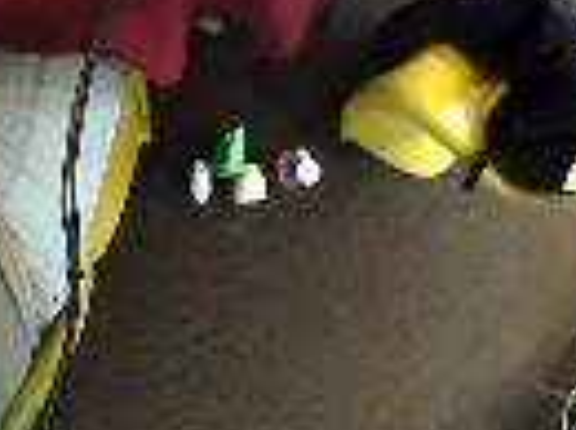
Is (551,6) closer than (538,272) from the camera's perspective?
Yes

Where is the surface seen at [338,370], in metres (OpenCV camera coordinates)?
(0.153, 0.544, 1.140)

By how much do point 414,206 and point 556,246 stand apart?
0.89 meters

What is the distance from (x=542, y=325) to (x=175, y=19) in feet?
6.13

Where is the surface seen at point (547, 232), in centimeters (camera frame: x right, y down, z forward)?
(120.8, 15.3, 131.3)

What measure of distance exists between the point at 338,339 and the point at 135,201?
2.525 feet

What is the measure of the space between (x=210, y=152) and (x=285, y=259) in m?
0.40

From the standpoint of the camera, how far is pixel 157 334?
3.363ft

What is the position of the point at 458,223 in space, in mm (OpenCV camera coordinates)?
(650, 58, 1202)

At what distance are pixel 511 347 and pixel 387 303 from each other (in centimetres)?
73.8

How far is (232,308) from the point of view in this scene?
3.470 feet

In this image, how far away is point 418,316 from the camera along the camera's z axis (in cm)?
119.0

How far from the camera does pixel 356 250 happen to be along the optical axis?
3.686 feet

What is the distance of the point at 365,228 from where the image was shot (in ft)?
3.69

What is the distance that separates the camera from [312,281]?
110.1cm

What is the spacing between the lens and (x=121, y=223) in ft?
3.23

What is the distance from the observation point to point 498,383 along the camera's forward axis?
1314 mm

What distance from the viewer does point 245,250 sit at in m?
1.05

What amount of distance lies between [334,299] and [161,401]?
0.66 meters

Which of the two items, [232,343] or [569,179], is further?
[232,343]

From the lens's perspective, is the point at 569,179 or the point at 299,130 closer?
the point at 569,179
